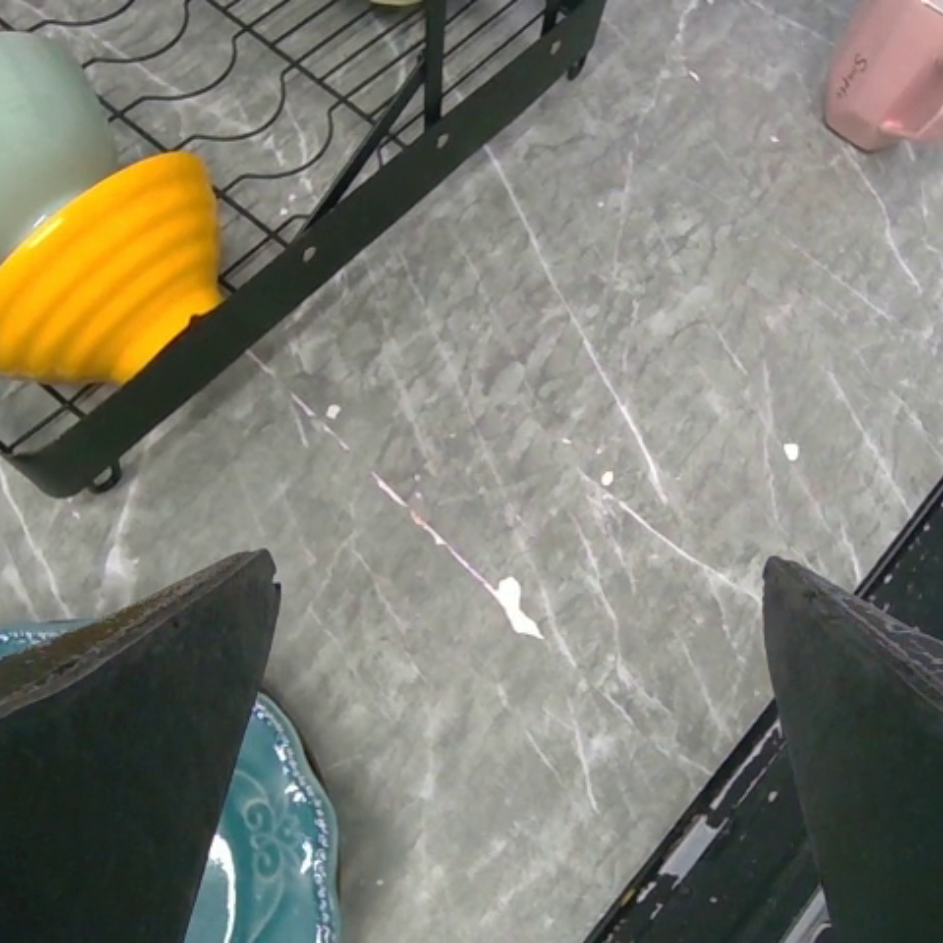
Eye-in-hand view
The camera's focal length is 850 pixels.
How should the gripper move sideways to get away from the teal plate located at <266, 902>: to the left or to the right?
1) left
2) right
-> 2
To open up space between the gripper and the dish rack located at <334, 97>, which way should the gripper move sideways?
1) right
2) left
-> 1
If the robot picked up the dish rack located at <334, 97> and carried it to the teal plate located at <266, 902>, would that object end up farther from the camera or closer to it than where it started?
1) closer
2) farther
-> 1
